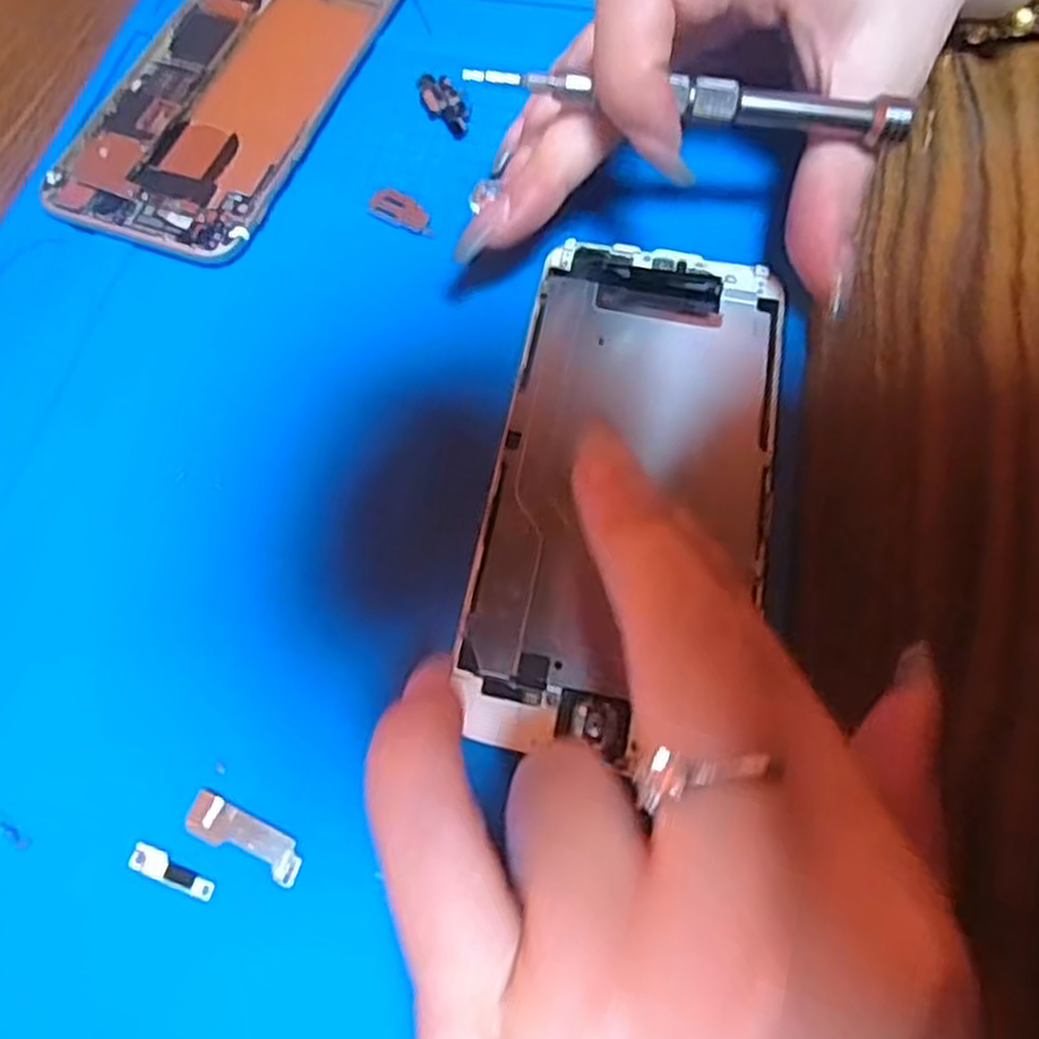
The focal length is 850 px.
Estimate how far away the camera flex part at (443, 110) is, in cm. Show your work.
Edges: (418, 79), (468, 130)
Actual size parallel to the image plane ~ 2.2 cm
Size in pixels = sqrt((468 - 418)**2 + (130 - 79)**2) = 71 px
Depth = focal length * actual size / size in pixels = 850 * 2.2 / 71 = 26.3 cm
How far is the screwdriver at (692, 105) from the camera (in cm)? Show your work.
Edges: (461, 74), (913, 124)
Actual size parallel to the image plane ~ 10.6 cm
Size in pixels = sqrt((913 - 461)**2 + (124 - 74)**2) = 455 px
Depth = focal length * actual size / size in pixels = 850 * 10.6 / 455 = 19.8 cm
